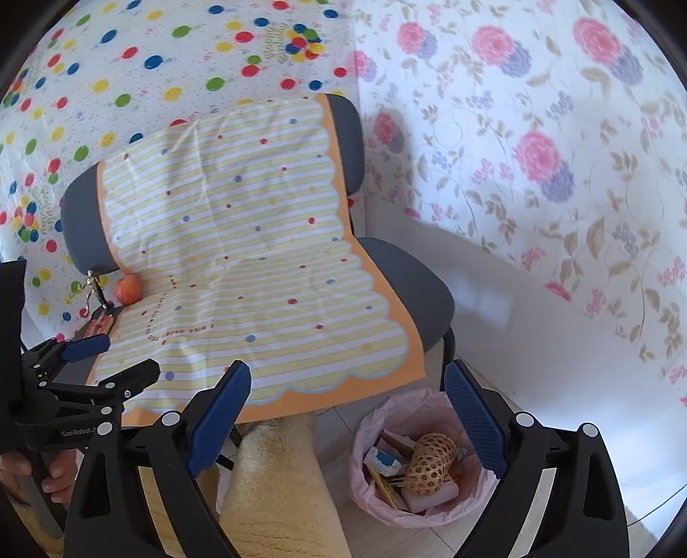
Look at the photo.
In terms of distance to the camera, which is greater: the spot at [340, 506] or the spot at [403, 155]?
the spot at [403, 155]
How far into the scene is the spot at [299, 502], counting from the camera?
25.9 centimetres
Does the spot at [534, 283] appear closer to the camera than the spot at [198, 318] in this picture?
no
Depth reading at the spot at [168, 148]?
39.8 centimetres
